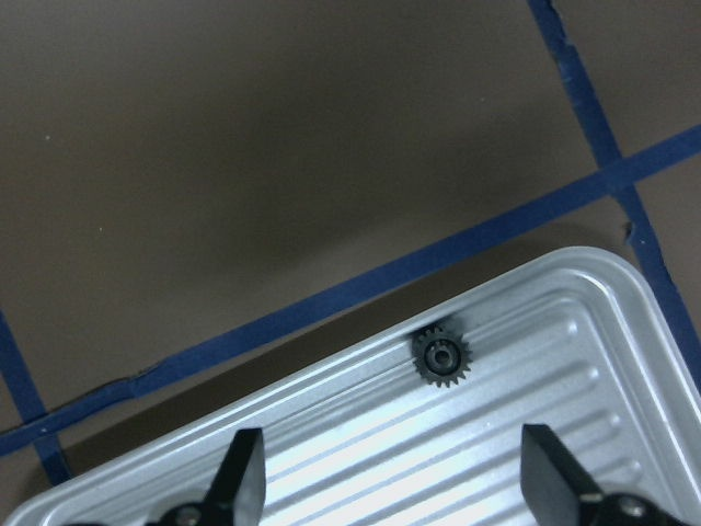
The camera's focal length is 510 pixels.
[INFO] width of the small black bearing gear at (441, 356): 18 mm
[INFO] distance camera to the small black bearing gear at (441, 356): 185 mm
